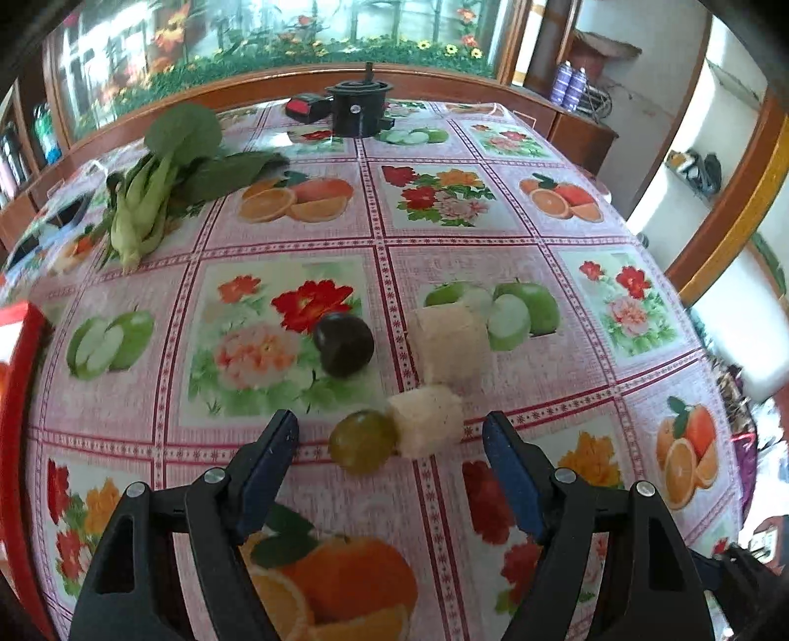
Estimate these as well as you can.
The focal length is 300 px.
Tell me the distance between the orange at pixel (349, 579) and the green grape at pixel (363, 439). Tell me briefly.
Somewhere around 60 mm.
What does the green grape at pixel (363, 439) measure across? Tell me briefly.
Best guess: 22 mm.
